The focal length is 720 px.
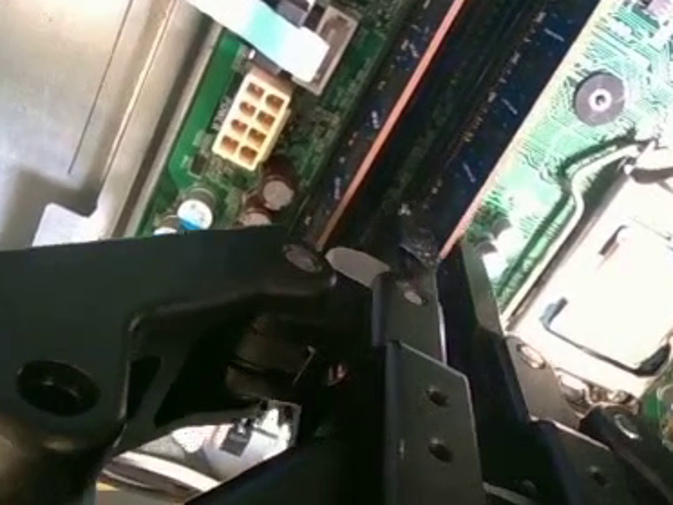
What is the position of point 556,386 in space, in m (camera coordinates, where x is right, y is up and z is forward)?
(0.038, -0.023, 0.119)

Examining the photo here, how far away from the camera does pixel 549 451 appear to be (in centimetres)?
9.1

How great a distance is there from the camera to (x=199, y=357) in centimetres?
9.8

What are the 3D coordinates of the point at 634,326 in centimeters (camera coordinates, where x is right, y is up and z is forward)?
(7.9, -2.0, 18.3)

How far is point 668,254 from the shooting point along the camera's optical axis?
0.570ft

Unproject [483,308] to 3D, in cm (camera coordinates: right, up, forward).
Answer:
(2.9, -1.1, 13.9)

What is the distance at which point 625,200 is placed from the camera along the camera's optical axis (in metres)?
0.17

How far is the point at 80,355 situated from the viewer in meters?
0.07

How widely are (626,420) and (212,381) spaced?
0.220 feet

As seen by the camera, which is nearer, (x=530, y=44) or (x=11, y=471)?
(x=11, y=471)

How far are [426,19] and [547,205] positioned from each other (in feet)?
0.19

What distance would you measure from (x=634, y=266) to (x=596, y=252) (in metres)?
0.01

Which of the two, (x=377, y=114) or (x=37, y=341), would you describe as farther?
(x=377, y=114)

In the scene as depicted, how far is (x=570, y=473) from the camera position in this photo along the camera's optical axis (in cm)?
8.7

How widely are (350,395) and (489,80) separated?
81mm

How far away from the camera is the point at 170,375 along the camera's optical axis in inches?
3.66

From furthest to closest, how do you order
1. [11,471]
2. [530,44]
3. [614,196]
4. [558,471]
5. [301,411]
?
[614,196] → [530,44] → [301,411] → [558,471] → [11,471]

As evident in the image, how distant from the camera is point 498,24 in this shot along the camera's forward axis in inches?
5.95

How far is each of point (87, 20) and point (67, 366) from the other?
4.84 inches

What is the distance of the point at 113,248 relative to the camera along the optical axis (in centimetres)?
9.5

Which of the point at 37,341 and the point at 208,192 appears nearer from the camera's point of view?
the point at 37,341

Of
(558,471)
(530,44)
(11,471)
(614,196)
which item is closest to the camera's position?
(11,471)
